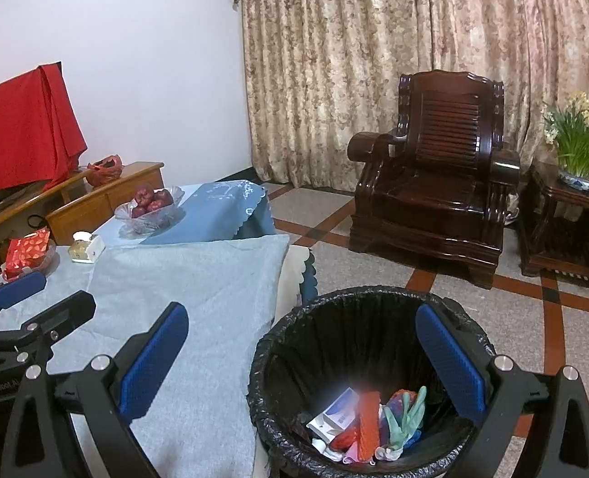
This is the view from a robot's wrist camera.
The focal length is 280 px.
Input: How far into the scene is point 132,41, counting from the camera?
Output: The distance from the camera to point 132,41 is 1.40 meters.
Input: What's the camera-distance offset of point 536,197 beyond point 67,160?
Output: Relative to point 67,160, point 536,197 is further back by 0.18 meters.
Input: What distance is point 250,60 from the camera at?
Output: The z-distance from the camera to point 250,60 is 2.24 meters.
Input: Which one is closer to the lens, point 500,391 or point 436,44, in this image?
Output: In this photo, of point 500,391 and point 436,44, the one closer to the camera is point 500,391.
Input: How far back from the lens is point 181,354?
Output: Point 181,354 appears at a camera distance of 0.40 meters.
